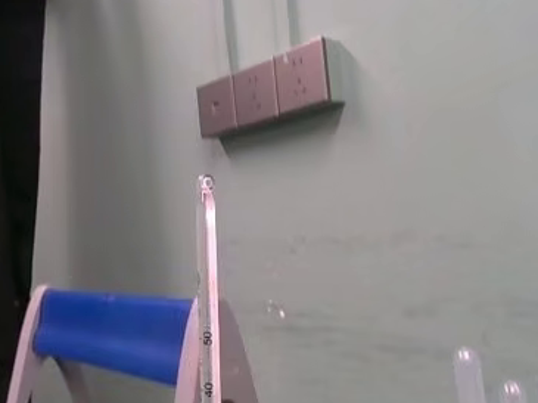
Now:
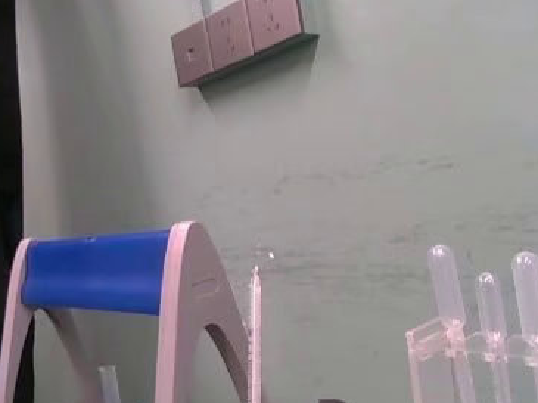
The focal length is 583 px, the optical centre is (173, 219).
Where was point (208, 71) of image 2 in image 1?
[231, 126]
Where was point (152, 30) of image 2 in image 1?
[178, 76]
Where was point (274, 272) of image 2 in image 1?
[284, 330]
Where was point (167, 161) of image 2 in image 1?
[183, 208]
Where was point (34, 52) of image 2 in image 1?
[58, 86]
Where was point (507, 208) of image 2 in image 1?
[526, 294]
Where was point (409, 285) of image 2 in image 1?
[420, 359]
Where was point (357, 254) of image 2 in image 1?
[369, 322]
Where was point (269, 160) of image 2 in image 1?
[286, 218]
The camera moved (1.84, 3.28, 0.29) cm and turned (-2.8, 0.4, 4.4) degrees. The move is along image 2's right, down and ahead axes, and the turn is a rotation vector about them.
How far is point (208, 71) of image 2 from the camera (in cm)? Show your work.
In image 1: (231, 126)
Lens distortion: small
Corrected for the turn = (231, 126) rotated by (2.8, -0.4, -4.4) degrees = (219, 93)
Parallax in y = 93 − 71 = 22 px
Pixels from centre = 93 − 219 = -126 px
Depth = (focal length × move down − pixels from centre × move ahead) / parallax = (583 × 3.28 − (-126) × 0.29) / 22 = (1912.24 − (-36.54)) / 22 = 1948.78 / 22 = 88.6 cm
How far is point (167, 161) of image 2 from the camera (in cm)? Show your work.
In image 1: (183, 208)
Lens distortion: small
Corrected for the turn = (183, 208) rotated by (2.8, -0.4, -4.4) degrees = (177, 179)
Parallax in y = 179 − 161 = 18 px
Pixels from centre = 179 − 219 = -40 px
Depth = (focal length × move down − pixels from centre × move ahead) / parallax = (583 × 3.28 − (-40) × 0.29) / 18 = (1912.24 − (-11.6)) / 18 = 1923.84 / 18 = 106.9 cm
